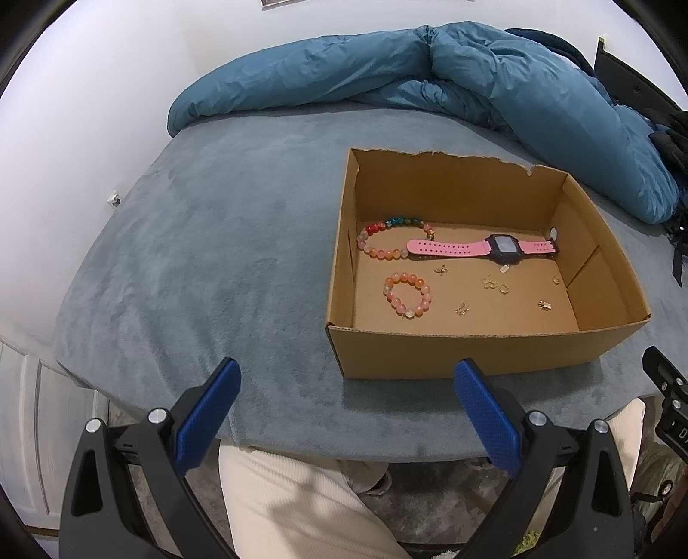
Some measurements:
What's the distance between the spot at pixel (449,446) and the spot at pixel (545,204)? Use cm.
32.4cm.
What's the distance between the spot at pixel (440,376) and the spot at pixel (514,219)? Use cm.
24.7cm.
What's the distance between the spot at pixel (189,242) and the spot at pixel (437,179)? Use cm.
35.9cm.
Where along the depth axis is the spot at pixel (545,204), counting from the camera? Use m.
0.269m.
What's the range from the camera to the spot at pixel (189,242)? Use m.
0.351m.
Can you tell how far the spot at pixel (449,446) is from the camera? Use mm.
197mm.
